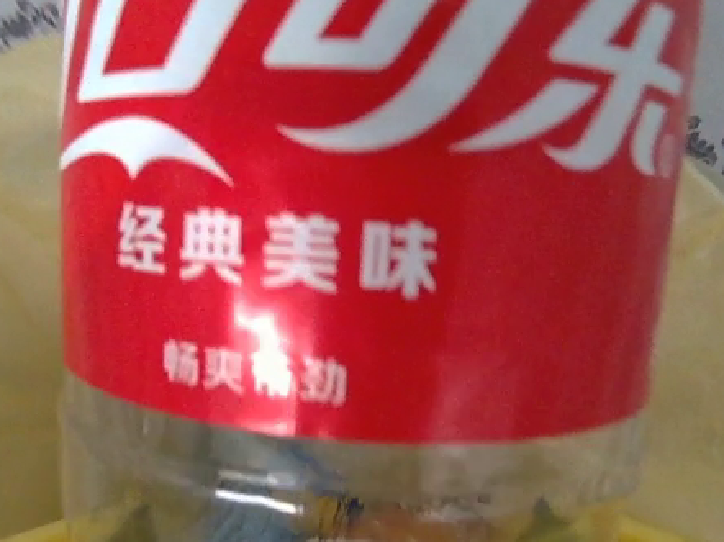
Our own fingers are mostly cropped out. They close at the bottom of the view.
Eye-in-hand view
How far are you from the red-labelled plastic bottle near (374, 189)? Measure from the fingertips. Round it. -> Approximately 0.06 m.
